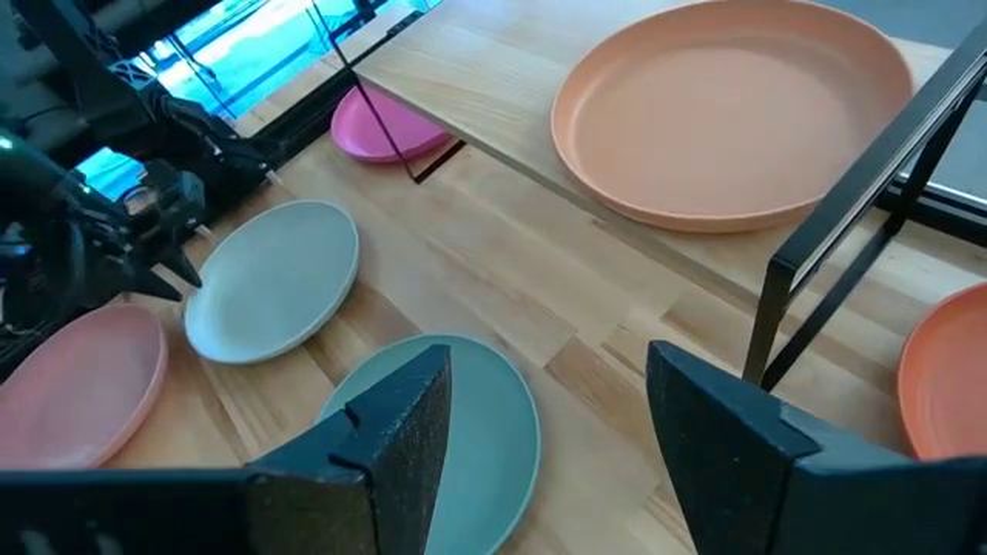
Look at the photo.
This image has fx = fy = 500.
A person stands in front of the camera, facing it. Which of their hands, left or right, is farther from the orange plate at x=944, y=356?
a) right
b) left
a
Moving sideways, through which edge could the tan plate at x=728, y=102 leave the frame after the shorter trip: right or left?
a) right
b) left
a
